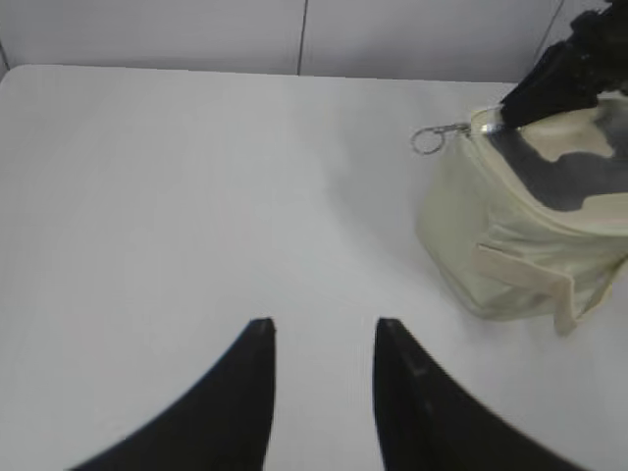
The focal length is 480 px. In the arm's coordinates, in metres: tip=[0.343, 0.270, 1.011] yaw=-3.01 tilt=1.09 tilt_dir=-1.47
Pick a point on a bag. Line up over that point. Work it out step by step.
Bag: at (520, 239)
Spot straight below the gripper: below the image
Offset right in the image: about 0.163 m
Offset up in the image: about 0.177 m
Image right, in the arm's axes = (cos(yaw), sin(yaw)) = (cos(-3.01), sin(-3.01)) = (-0.991, -0.131)
Image up, in the arm's axes = (-sin(yaw), cos(yaw)) = (0.131, -0.991)
Move = offset right * image right + offset up * image up = 0.163 * (-0.991, -0.131) + 0.177 * (0.131, -0.991) = (-0.138, -0.197) m
Target = tip + move = (0.343, 0.270) + (-0.138, -0.197) = (0.205, 0.073) m
Distance to move = sqrt((-0.138)^2 + (-0.197)^2) = 0.241 m
Already lined up (within 0.02 m)? 0.241 >= 0.02, so no
